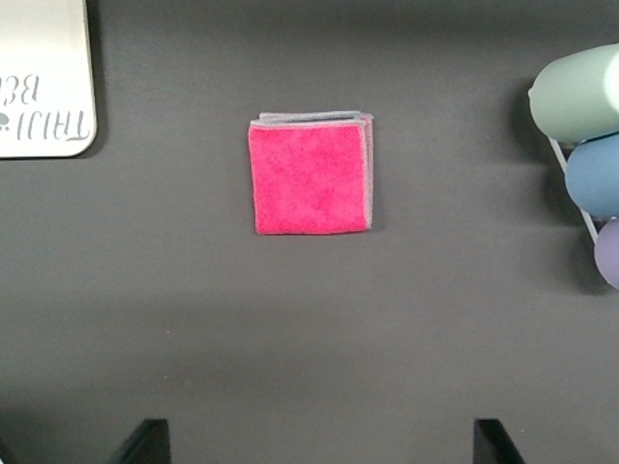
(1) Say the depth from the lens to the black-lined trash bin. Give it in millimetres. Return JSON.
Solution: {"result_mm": null}
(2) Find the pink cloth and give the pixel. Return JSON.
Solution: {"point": [309, 175]}
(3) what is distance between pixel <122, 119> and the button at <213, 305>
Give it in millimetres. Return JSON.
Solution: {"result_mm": null}
